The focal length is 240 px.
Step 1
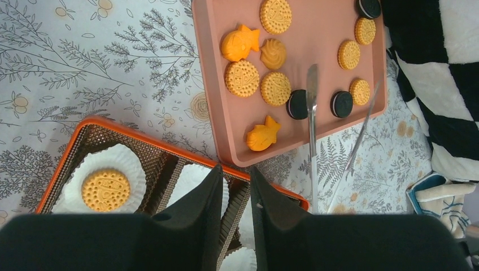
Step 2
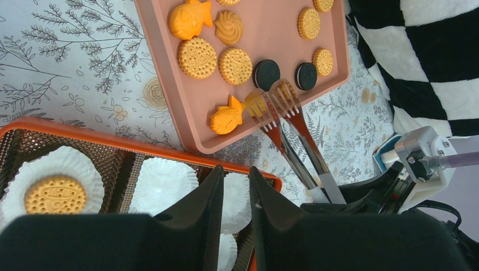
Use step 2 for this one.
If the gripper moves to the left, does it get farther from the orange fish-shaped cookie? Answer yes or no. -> No.
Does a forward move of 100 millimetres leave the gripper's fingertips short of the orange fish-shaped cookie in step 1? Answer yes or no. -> Yes.
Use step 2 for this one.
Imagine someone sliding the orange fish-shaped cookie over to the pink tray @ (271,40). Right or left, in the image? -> Right.
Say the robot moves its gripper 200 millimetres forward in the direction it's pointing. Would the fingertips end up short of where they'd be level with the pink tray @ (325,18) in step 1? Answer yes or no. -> Yes.
